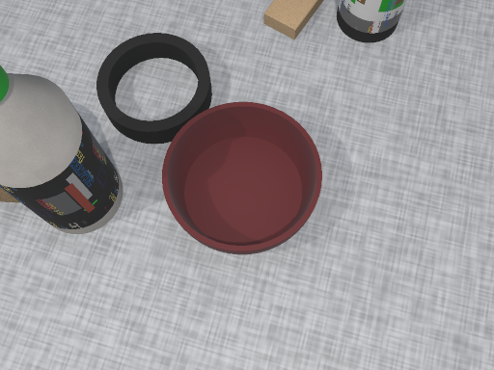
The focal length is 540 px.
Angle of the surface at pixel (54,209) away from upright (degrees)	0
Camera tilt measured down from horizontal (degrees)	70
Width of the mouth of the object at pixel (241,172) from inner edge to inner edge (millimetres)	113
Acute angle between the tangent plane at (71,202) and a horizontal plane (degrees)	90
